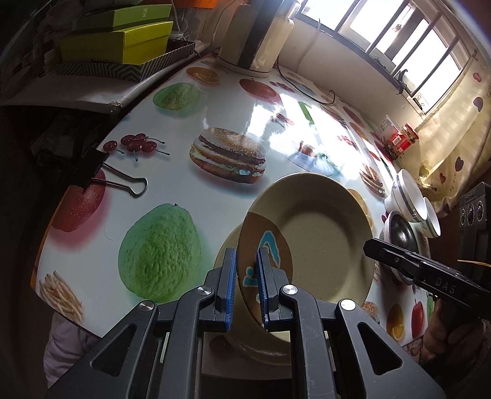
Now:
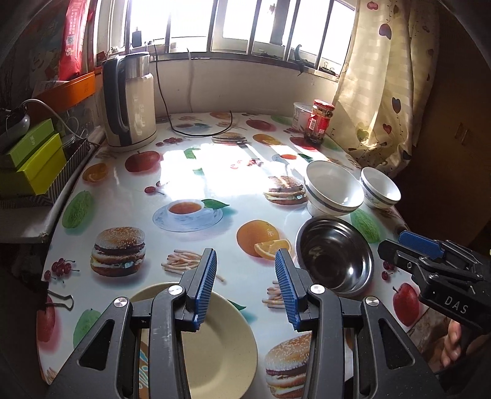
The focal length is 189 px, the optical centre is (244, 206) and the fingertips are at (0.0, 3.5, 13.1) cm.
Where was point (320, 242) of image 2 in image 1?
[394, 235]
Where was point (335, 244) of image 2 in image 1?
[401, 242]
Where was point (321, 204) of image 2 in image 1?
[405, 204]
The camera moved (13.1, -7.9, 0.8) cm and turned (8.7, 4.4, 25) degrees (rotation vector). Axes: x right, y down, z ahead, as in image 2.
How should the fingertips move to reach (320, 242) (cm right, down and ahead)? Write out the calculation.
In image 1: (394, 235)
Lens distortion: too large to triangulate
Depth by eye ≈ 26.6 cm
Right of the camera ≈ 11.5 cm
Down from the camera ≈ 5.5 cm
Offset = (right, down, depth) - fingertips = (11.5, 5.5, 26.6) - (0.0, 3.5, 13.1) = (11.5, 2.0, 13.5) cm
Between the fingers? no
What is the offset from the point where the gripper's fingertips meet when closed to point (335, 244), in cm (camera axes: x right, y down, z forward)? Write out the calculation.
In image 1: (401, 242)
Lens distortion: too large to triangulate
Depth by eye ≈ 26.7 cm
Right of the camera ≈ 14.3 cm
Down from the camera ≈ 6.0 cm
Offset = (right, down, depth) - fingertips = (14.3, 6.0, 26.7) - (0.0, 3.5, 13.1) = (14.3, 2.5, 13.6) cm
Between the fingers? no
